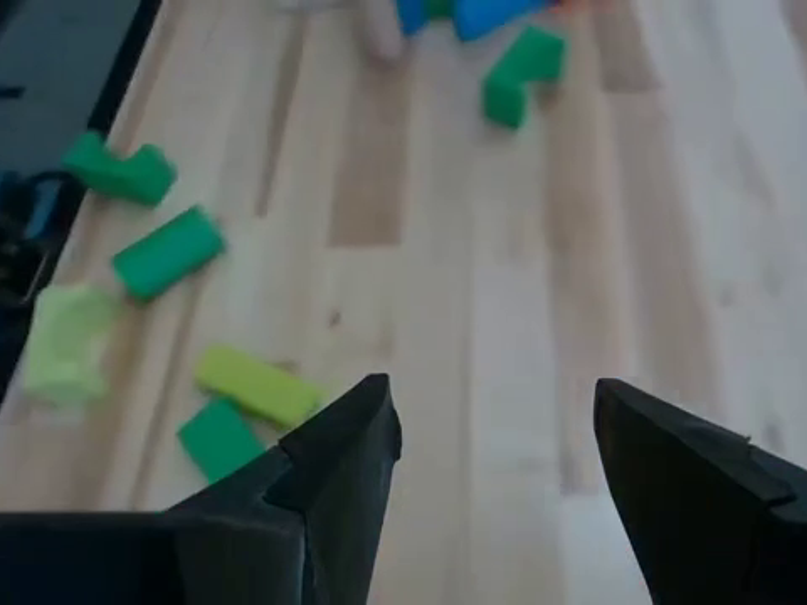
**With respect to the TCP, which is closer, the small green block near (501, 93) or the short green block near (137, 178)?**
The small green block.

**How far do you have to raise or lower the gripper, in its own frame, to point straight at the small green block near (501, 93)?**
Up by 2.4 inches.

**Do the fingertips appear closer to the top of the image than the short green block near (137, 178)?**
No.

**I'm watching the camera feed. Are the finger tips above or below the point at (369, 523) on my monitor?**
Above.

